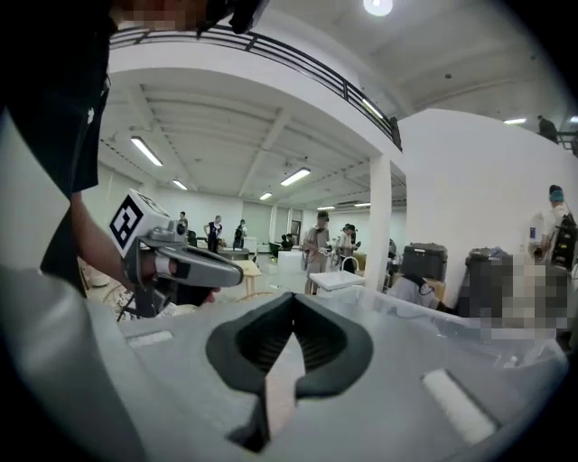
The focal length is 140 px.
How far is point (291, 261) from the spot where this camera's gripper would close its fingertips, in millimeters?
4359

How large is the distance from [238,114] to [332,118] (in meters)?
1.254

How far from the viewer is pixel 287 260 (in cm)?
433.9

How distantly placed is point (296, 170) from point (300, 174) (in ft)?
1.816

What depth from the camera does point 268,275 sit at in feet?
12.597

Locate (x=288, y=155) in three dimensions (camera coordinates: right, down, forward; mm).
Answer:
(-90, -1458, 2583)

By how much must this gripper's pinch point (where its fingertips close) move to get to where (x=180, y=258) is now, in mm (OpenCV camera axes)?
(-121, -18, 20)

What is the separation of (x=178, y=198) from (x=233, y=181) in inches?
104.57

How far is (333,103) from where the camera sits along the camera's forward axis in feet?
4.042

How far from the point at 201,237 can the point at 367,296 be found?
5.923 metres

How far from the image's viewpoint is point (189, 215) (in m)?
4.621

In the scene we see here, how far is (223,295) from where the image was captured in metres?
2.299

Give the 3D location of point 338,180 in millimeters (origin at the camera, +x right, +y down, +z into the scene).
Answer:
(1091, -1142, 3103)

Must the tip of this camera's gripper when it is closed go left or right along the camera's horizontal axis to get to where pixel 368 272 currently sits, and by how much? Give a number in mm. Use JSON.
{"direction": "right", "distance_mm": 1103}

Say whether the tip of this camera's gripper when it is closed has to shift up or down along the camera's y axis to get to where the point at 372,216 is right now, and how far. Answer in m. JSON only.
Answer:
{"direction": "up", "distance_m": 0.216}

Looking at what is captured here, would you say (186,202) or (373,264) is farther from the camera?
(186,202)

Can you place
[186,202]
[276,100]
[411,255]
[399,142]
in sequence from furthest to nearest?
[186,202], [399,142], [411,255], [276,100]

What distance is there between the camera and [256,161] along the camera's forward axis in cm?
249.8

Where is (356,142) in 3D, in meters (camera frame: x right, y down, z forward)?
(0.854, -1.151, 1.570)

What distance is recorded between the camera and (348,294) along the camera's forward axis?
1.321 ft

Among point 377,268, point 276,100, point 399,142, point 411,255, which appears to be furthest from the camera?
point 399,142

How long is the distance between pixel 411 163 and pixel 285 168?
8.827ft

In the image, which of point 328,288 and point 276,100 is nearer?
point 276,100

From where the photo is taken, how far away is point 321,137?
195.2cm

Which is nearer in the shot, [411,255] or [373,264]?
[411,255]

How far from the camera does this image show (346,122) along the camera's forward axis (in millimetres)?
1318

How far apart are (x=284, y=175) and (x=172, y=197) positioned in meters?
4.617
